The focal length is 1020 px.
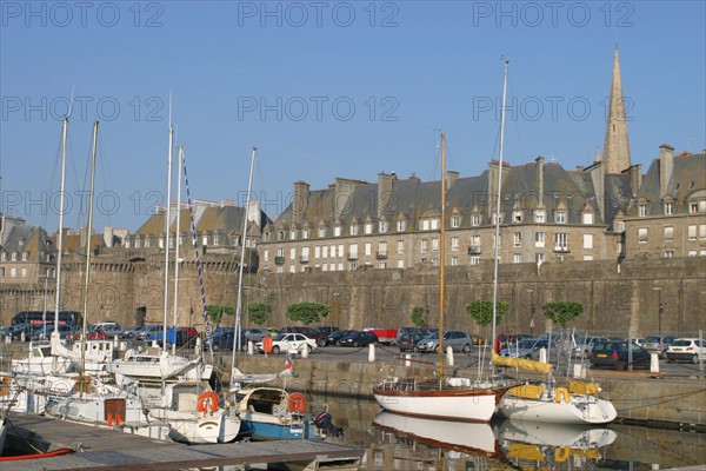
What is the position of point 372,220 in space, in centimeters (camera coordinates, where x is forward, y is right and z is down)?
(7662, 145, -110)

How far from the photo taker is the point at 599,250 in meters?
68.6

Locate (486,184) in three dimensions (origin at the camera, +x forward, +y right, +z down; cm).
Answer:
(7150, 934, -358)

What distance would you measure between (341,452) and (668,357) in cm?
2597

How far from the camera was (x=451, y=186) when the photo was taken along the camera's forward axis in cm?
7475

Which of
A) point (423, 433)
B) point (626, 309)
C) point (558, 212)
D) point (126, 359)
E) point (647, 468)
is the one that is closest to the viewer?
point (647, 468)

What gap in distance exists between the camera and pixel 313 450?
705 inches

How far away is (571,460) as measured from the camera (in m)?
23.6

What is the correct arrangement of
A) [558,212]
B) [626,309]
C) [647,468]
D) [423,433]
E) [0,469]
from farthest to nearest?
[558,212] → [626,309] → [423,433] → [647,468] → [0,469]

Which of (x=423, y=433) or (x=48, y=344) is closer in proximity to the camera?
(x=423, y=433)

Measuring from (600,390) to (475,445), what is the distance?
18.6 feet

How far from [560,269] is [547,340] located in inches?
656

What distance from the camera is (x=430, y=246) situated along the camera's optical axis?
2859 inches

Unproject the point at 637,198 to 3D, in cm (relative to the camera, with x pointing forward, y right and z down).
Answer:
(6781, 1884, -246)

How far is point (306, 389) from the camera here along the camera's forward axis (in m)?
38.9

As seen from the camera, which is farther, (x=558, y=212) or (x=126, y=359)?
(x=558, y=212)

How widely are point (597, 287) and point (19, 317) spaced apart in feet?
135

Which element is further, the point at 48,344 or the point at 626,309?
the point at 626,309

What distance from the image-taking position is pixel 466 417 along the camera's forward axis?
94.2 feet

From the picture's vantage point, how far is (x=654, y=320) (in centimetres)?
5312

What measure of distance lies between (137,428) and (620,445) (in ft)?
39.8

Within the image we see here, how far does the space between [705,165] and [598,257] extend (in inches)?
359

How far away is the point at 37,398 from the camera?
81.2ft
